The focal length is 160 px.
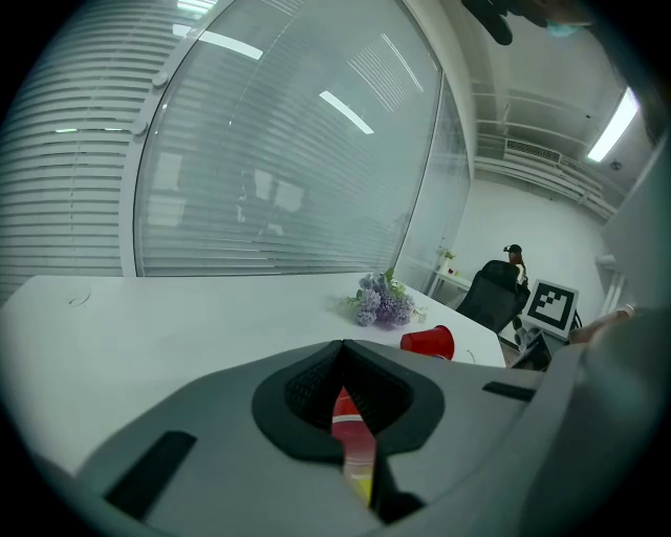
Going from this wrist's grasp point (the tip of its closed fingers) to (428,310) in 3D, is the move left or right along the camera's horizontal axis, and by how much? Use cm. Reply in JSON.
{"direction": "right", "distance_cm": 30.2}

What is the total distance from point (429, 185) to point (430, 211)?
0.23m

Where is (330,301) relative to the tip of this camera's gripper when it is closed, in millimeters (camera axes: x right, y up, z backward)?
(-24, -41, -272)

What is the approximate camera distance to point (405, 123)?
0.55 m

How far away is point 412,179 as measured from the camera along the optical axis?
0.75m

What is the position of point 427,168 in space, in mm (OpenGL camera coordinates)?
(542, 572, -797)

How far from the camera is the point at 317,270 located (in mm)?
549

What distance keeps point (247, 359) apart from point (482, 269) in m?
1.53

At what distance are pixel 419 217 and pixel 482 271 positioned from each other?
718 millimetres

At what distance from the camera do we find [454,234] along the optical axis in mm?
2243

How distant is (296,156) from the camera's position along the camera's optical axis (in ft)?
1.15

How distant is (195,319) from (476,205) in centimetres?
355.3

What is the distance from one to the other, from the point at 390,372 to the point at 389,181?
2.389 feet

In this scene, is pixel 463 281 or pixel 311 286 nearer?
pixel 311 286

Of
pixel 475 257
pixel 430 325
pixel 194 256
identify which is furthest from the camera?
pixel 475 257

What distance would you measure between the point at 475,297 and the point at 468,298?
62 millimetres

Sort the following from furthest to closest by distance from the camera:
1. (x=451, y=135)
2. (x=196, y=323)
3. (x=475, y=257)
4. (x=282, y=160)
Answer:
(x=475, y=257) → (x=451, y=135) → (x=282, y=160) → (x=196, y=323)

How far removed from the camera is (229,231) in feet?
1.04

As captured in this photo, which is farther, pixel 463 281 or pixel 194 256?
pixel 463 281

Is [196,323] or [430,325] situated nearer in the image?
[196,323]

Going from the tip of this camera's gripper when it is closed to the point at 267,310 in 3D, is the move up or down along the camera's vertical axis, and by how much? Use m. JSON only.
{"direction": "down", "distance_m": 0.036}

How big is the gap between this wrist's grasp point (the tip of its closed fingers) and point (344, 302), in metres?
0.29

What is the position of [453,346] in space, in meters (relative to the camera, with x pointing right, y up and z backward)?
(0.196, -0.141, -0.214)

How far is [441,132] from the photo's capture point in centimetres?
83.6

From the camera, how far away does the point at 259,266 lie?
0.40 meters

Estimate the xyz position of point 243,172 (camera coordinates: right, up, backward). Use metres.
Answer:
(-0.204, 0.198, -0.290)

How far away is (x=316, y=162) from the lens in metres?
0.39
